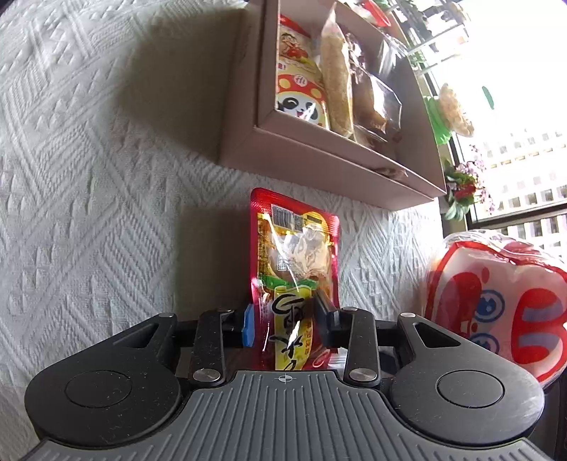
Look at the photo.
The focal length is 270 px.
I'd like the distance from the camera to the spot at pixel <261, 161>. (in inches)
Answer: 6.5 inches
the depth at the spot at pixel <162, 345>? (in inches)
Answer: 2.8 inches
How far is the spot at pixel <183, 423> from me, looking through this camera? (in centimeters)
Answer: 4.3 centimeters
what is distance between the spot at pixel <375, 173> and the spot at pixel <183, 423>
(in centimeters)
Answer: 18.2 centimeters
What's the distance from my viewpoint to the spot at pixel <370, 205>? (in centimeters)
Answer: 25.2 centimeters
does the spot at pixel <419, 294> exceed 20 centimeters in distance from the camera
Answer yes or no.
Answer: Yes
